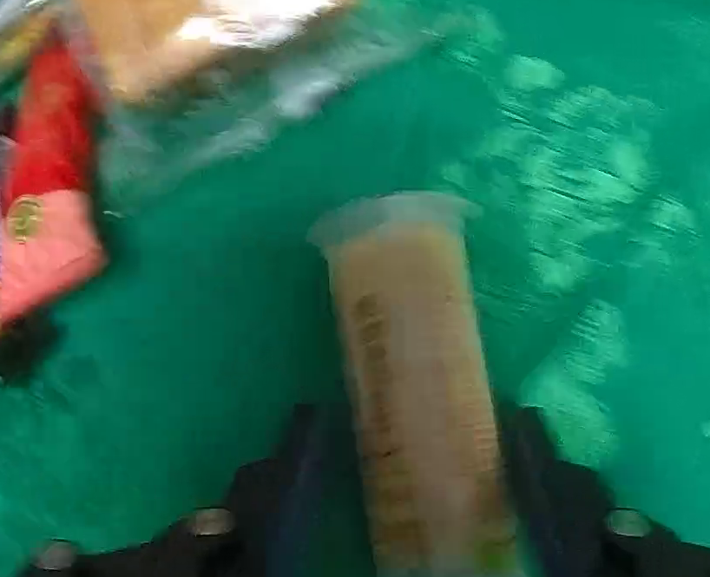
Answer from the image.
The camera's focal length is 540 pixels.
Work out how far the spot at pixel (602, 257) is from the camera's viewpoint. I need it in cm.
approx. 12.2cm
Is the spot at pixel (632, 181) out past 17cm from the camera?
no
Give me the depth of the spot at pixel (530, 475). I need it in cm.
approx. 8.7cm
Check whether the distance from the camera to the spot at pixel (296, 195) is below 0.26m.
yes
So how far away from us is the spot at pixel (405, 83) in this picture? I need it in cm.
approx. 14.3cm
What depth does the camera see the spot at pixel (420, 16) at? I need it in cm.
approx. 14.9cm
